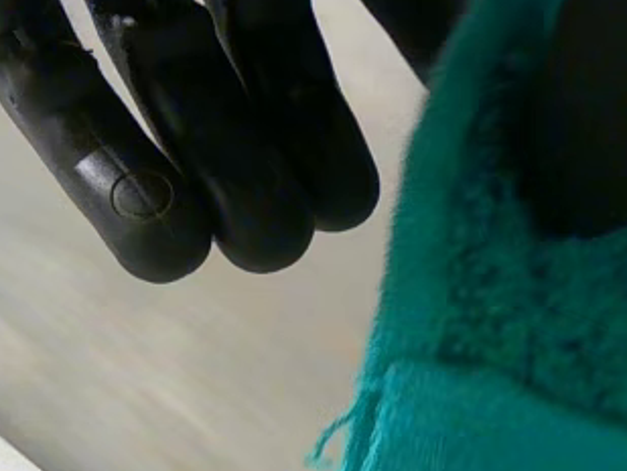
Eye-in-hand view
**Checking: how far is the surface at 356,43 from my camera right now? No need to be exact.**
~23 in

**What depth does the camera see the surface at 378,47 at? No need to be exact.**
~23 in

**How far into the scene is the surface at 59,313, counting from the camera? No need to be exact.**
~25 in

